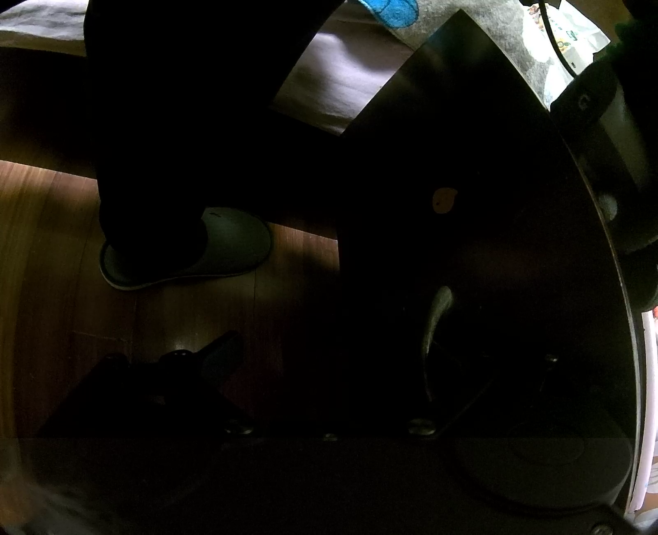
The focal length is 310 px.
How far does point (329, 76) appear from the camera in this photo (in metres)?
0.25

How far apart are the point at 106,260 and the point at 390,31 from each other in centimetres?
42.3

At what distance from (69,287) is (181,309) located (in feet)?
0.55

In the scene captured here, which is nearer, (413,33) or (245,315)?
(413,33)

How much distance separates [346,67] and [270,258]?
1.014 ft

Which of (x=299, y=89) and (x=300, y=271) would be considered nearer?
(x=299, y=89)

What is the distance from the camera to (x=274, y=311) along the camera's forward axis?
0.45 meters

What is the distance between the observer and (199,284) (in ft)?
1.31

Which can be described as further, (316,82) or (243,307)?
(243,307)

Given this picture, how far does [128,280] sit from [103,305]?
52 mm

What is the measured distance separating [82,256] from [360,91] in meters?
0.40

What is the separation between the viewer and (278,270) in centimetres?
47.6

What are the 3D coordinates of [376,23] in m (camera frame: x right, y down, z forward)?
(0.039, -0.220, 0.209)

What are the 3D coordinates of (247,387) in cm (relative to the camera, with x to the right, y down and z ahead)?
(-11.6, 16.3, 38.7)

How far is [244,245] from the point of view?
40.9 centimetres

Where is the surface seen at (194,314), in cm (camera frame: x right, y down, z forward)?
(-18.6, 6.2, 38.2)

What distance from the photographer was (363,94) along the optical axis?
0.27m

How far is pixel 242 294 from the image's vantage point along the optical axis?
432 millimetres

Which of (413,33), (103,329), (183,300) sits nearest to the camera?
(413,33)

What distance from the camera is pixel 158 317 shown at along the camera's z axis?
1.157 feet

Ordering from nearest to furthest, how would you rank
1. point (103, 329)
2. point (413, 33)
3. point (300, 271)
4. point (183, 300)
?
1. point (413, 33)
2. point (103, 329)
3. point (183, 300)
4. point (300, 271)

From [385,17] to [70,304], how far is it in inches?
18.63

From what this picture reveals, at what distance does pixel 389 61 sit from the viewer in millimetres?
248
